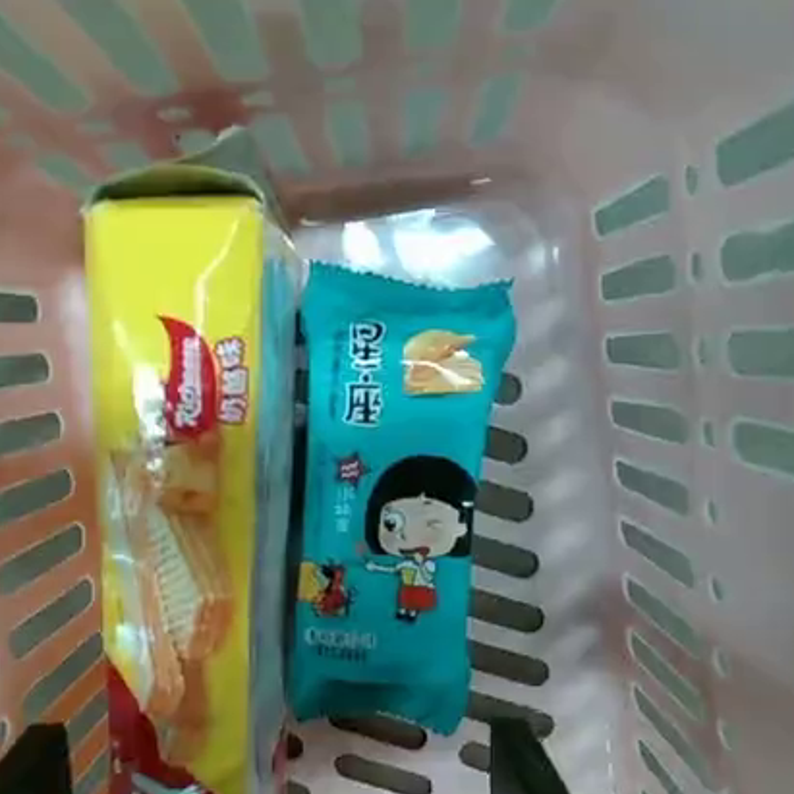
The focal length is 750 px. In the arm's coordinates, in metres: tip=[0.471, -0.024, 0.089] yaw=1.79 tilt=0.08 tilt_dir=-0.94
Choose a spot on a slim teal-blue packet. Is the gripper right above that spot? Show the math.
Slim teal-blue packet: at (402, 520)
Where the gripper would land: (309, 641)
Error right in the picture ≈ 0.025 m
Error up in the picture ≈ 0.034 m
Picture right, in the arm's axes = (cos(yaw), sin(yaw)) = (cos(1.79), sin(1.79)) = (-0.217, 0.976)
Picture up, in the arm's axes = (-sin(yaw), cos(yaw)) = (-0.976, -0.217)
Move = error right * picture right + error up * picture up = 0.025 * (-0.217, 0.976) + 0.034 * (-0.976, -0.217) = (-0.039, 0.017) m
New position = tip + move = (0.471, -0.024) + (-0.039, 0.017) = (0.432, -0.007) m
Length of the move = sqrt((-0.039)^2 + 0.017^2) = 0.043 m
Lined up (within 0.02 m)? 0.043 >= 0.02, so no
